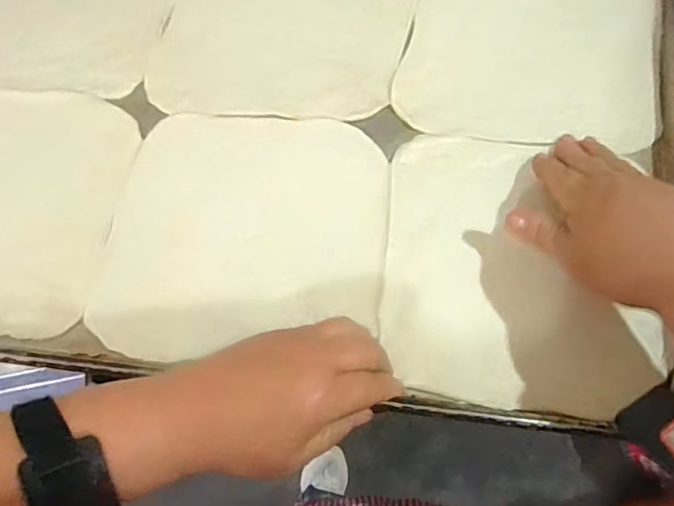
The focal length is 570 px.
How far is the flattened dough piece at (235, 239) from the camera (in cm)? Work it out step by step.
Opposite edges: (106, 239), (386, 239)
True size: about 19.5 cm
Size in pixels = 386 - 106 = 280 px
Distance = focal length * true size / size in pixels = 570 * 19.5 / 280 = 39.7 cm
